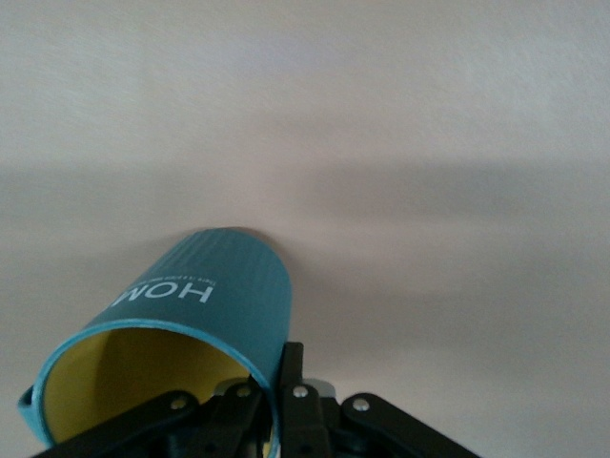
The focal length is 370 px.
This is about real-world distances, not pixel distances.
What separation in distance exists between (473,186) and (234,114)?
0.134 m

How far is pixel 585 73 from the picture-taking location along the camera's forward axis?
18.7 centimetres

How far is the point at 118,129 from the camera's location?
190 millimetres

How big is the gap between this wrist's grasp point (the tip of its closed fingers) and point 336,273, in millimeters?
68

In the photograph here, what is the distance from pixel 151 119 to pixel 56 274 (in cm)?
10.7

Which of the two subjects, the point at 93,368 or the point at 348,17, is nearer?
the point at 93,368

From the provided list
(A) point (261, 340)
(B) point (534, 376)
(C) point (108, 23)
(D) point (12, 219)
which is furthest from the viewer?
(B) point (534, 376)

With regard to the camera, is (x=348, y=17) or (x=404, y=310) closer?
(x=348, y=17)

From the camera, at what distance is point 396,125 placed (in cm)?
19.2

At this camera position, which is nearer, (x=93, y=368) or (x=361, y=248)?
(x=93, y=368)

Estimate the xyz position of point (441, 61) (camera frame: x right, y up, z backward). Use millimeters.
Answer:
(68, 85, -184)

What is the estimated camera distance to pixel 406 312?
0.223 metres

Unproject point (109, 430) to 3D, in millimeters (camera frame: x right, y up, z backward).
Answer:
(-53, -54, -98)

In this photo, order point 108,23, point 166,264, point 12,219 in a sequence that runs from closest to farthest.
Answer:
point 166,264 < point 108,23 < point 12,219

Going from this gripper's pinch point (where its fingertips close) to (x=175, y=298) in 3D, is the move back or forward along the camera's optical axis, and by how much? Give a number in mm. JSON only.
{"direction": "back", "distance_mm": 43}

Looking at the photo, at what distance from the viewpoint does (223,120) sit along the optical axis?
0.624 feet

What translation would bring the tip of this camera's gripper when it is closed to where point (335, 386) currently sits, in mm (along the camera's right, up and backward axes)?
(29, -41, -73)

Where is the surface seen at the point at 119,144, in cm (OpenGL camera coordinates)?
(-9.9, 4.5, -19.3)

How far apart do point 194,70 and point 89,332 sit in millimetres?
133

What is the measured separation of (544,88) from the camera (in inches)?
7.43

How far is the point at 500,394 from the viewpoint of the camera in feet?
0.789

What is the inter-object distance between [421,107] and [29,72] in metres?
0.199

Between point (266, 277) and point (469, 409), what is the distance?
0.176 metres

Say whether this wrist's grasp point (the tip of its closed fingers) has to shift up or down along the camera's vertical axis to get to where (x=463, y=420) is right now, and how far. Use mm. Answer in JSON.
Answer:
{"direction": "down", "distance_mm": 68}

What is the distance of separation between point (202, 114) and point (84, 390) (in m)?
0.133

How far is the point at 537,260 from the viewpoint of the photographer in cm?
21.5

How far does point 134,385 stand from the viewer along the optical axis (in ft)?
0.515
